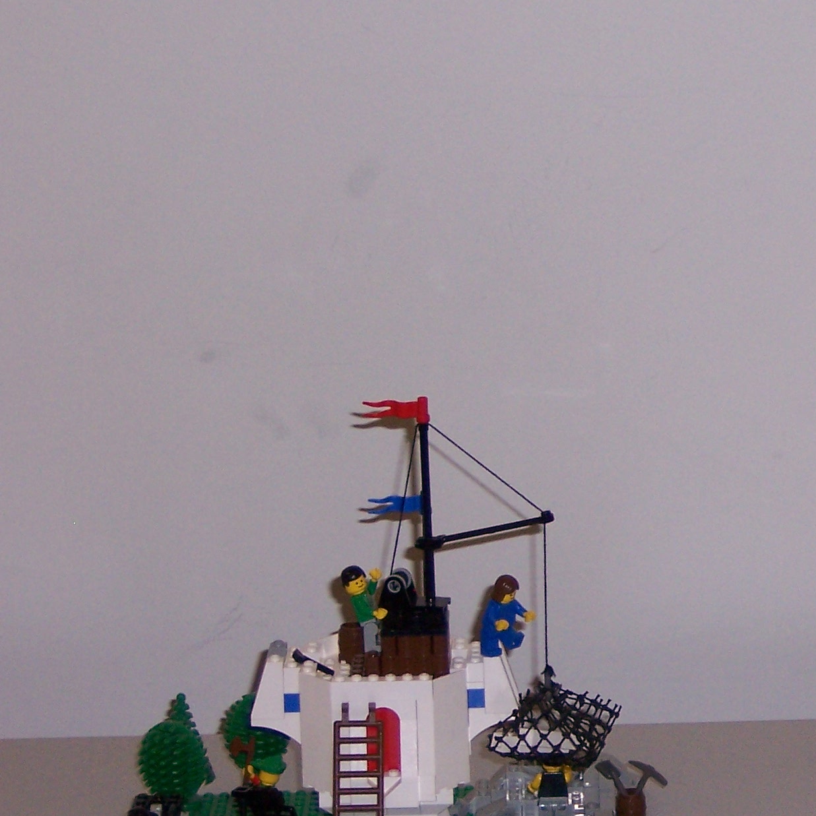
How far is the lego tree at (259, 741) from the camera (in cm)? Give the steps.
Edge pixels: (238, 700), (275, 784)
Actual span ~ 4.8 cm
Span in pixels = sqrt((275 - 238)**2 + (784 - 700)**2) = 92 px
Focal length ~ 3580 px
Depth = focal length * actual span / span in pixels = 3580 * 4.8 / 92 = 186.8 cm
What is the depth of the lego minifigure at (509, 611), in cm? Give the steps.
Edge pixels: (515, 578), (483, 656)
Actual span ~ 4.1 cm
Span in pixels = sqrt((515 - 483)**2 + (656 - 578)**2) = 84 px
Depth = focal length * actual span / span in pixels = 3580 * 4.1 / 84 = 174.7 cm
